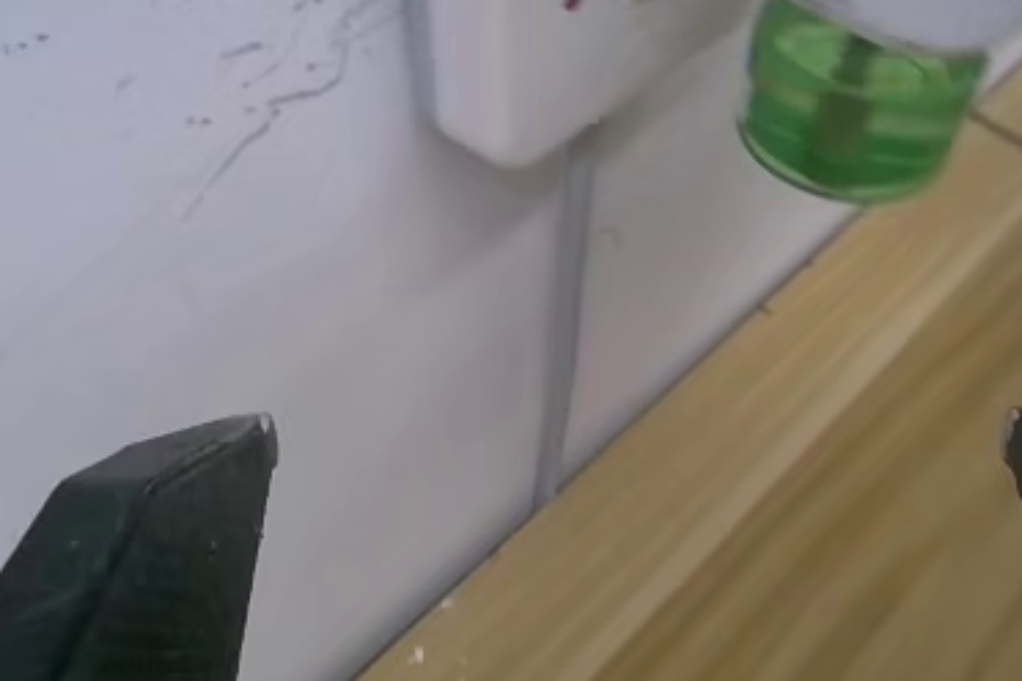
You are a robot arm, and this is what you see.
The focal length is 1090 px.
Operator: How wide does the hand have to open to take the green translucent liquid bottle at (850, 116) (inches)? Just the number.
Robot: 1.5
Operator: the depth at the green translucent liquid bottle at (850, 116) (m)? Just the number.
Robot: 0.187
